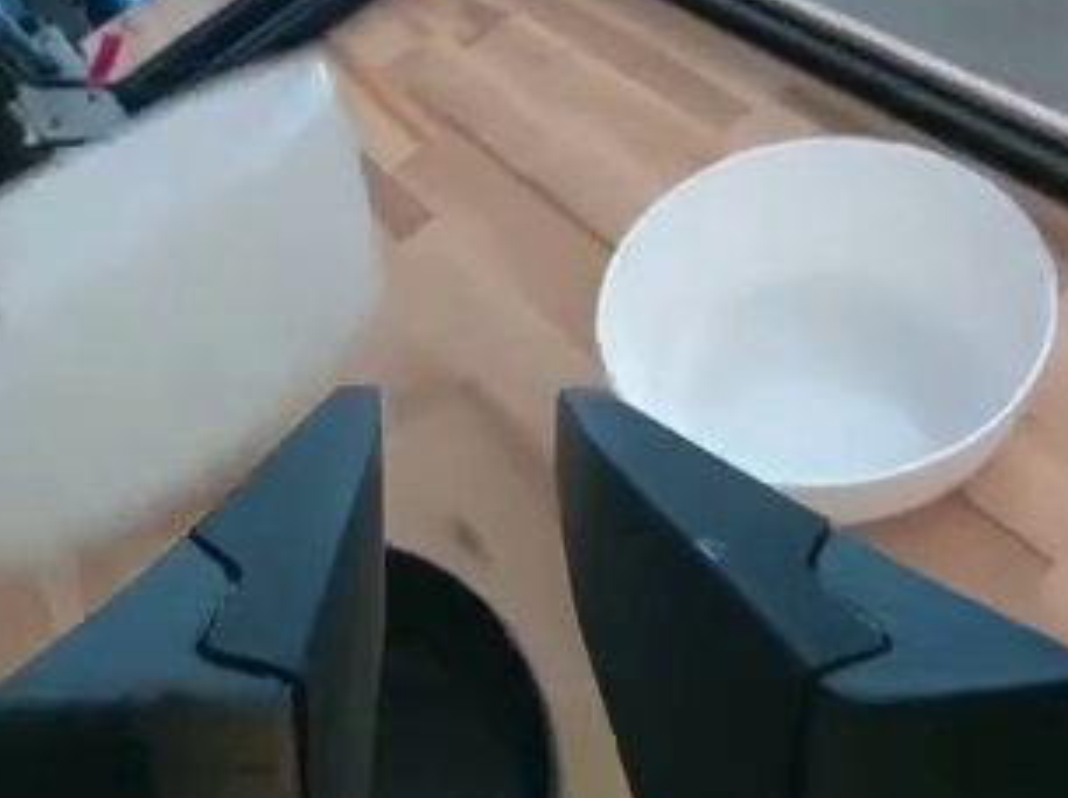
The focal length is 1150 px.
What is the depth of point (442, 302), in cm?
56.9
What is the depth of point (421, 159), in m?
0.646
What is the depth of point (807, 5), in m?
0.594
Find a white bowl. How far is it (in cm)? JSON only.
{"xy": [824, 313], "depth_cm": 47.9}
